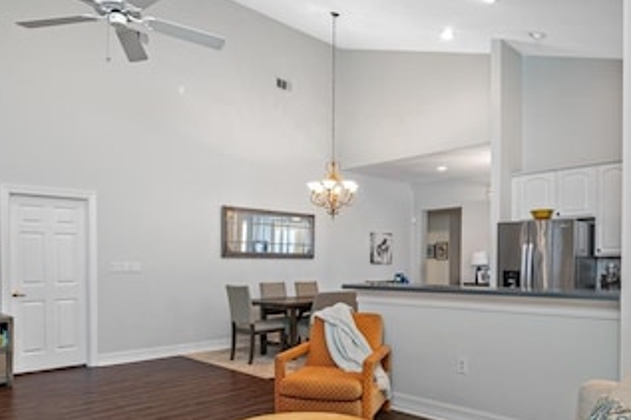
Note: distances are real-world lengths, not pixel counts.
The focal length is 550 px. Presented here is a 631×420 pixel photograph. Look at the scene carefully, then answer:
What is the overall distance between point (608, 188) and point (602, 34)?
1538 mm

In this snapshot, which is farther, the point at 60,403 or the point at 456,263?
the point at 456,263

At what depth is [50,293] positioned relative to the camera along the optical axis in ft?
19.3

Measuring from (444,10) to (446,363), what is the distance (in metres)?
3.78

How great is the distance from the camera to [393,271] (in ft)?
31.3

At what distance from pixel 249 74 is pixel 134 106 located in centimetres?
183

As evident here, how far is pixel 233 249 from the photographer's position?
293 inches

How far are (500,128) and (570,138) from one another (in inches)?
32.3

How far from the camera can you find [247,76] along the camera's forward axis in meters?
7.80

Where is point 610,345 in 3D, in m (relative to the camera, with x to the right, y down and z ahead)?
(1.77, 0.82, 3.13)

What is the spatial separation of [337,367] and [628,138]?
2351 millimetres

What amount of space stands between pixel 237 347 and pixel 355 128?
3867mm

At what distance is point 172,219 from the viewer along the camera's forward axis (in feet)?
22.6

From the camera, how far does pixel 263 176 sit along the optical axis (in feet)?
26.0

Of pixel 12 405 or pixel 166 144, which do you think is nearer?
pixel 12 405

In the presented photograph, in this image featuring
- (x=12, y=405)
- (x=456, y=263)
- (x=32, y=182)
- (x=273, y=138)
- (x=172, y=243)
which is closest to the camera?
(x=12, y=405)

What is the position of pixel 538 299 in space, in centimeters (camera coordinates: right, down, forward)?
(143, 58, 339)

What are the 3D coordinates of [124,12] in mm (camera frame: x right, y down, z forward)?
(-1088, -1103, 3340)

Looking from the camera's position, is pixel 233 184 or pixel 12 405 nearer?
pixel 12 405

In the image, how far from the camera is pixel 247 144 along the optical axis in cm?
777

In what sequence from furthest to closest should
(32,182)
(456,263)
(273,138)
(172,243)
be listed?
(456,263)
(273,138)
(172,243)
(32,182)

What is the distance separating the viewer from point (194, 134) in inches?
282

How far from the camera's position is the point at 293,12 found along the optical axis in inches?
300
